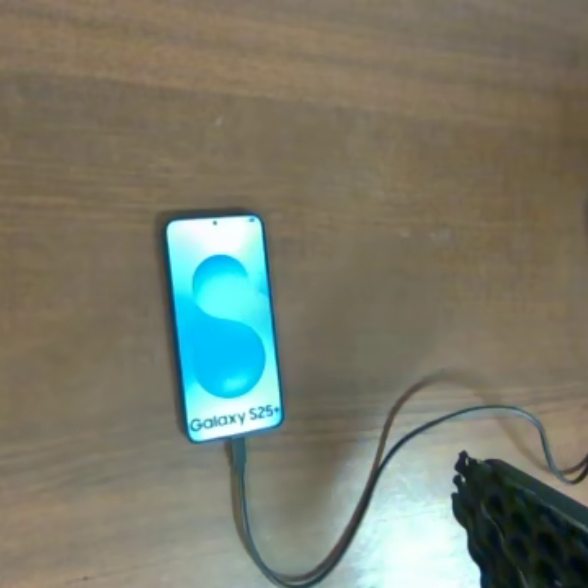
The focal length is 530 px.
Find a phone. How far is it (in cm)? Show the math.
Position in the image: (232, 405)
Endpoints: (213, 216), (235, 435)
Apparent size = √((235 - 213)² + (435 - 216)²) = 220 px
Actual size ≈ 15.8 cm
Depth = focal length × actual size / apparent size = 530 × 15.8 / 220 = 38.1 cm
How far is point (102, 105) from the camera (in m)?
0.365
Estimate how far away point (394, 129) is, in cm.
45.2
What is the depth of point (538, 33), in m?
0.518
